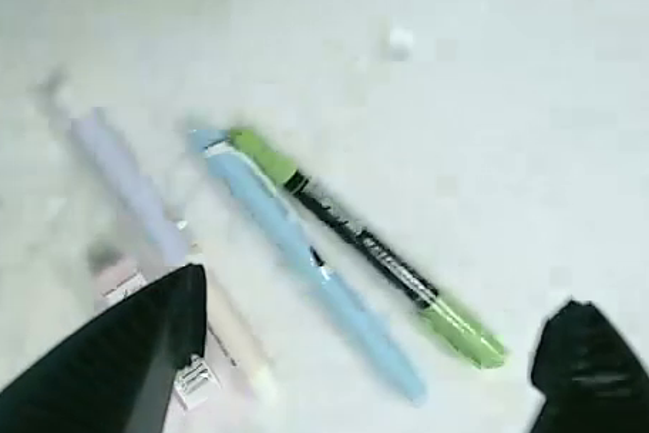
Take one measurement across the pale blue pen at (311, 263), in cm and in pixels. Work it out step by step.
Real size ≈ 13.6 cm
Edges: (198, 127), (422, 398)
Size in pixels = sqrt((422 - 198)^2 + (398 - 127)^2) = 352 px
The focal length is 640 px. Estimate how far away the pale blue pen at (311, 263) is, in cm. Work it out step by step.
Depth = focal length * real size / size in pixels = 640 * 13.6 / 352 = 24.7 cm
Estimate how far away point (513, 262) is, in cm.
25.9
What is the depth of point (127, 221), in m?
0.23
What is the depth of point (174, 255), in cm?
23.4
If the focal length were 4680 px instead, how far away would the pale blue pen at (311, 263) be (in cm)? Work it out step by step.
Depth = focal length * real size / size in pixels = 4680 * 13.6 / 352 = 180.8 cm
